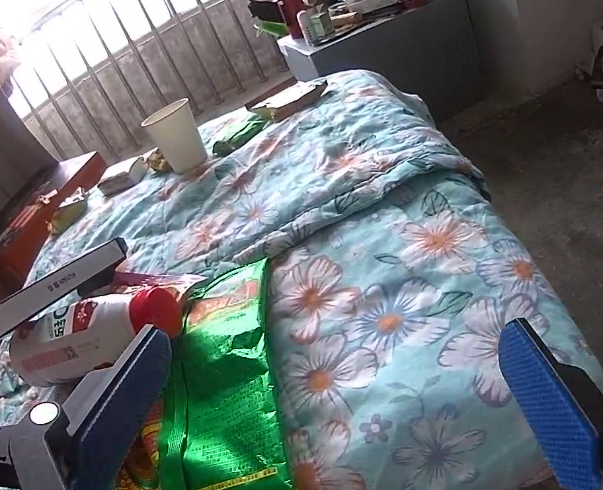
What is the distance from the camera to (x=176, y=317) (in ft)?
0.92

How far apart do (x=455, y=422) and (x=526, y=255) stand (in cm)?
13.6

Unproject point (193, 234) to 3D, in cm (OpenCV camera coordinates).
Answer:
(-11.2, -1.0, 41.2)

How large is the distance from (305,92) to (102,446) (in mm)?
529

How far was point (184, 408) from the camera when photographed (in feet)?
0.78

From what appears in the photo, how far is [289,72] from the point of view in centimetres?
227.7

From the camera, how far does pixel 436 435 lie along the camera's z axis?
0.19 meters

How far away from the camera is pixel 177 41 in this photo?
2090 millimetres

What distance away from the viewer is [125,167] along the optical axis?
58.3 cm

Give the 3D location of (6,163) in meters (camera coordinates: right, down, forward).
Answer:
(-1.162, -0.291, 1.260)

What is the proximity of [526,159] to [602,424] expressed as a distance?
1.13 m

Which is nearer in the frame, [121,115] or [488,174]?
[488,174]

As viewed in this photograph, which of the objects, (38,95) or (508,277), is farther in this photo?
(38,95)

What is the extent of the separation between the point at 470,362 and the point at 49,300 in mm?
334

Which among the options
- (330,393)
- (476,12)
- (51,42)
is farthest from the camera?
(51,42)

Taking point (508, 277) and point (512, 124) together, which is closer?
point (508, 277)

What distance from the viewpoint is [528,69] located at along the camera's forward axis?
1131mm

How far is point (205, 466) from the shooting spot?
195 mm

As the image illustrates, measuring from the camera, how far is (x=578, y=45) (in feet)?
3.65

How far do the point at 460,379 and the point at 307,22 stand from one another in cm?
112.0

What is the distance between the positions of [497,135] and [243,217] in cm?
102.1

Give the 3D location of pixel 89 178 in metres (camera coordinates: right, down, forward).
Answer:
(-0.645, -0.188, 1.103)

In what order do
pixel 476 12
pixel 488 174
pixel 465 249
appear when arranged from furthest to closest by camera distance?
pixel 476 12 → pixel 488 174 → pixel 465 249
